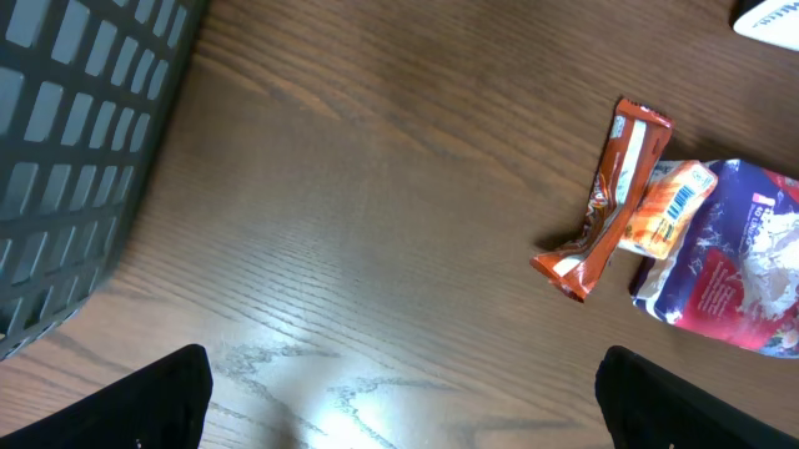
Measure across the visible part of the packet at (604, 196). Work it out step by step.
Actual size ≈ 16.9 cm
Endpoints: (555, 285), (652, 111)
Apparent size = √((652 − 555)² + (285 − 111)²) = 199 px
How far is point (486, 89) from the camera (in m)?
0.33
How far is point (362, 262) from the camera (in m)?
0.34
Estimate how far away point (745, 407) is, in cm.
37.5
